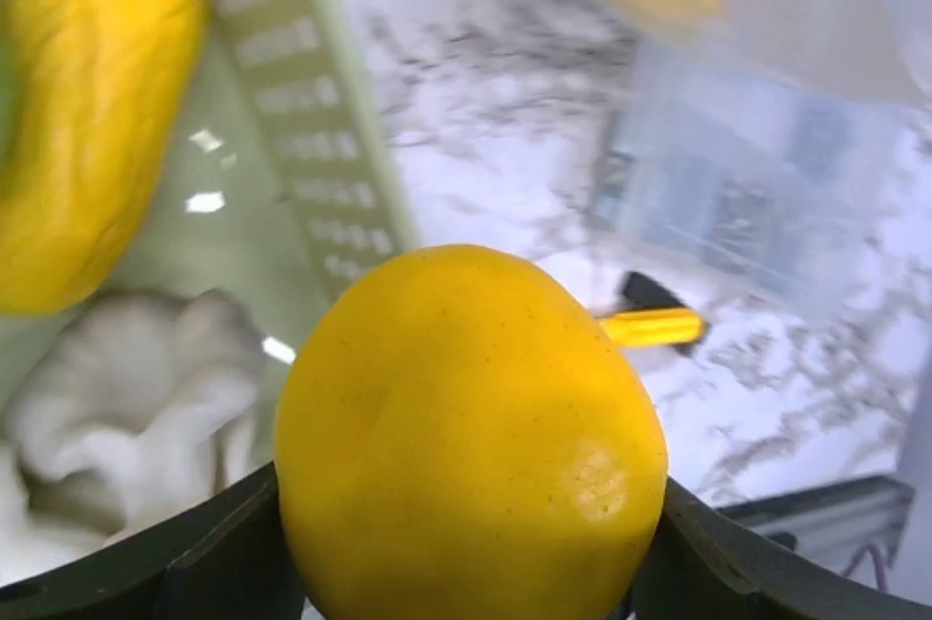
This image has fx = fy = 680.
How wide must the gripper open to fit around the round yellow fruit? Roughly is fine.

7 cm

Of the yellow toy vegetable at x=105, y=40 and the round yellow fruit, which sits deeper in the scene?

the yellow toy vegetable

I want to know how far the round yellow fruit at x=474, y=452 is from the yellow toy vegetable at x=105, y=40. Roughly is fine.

16 cm

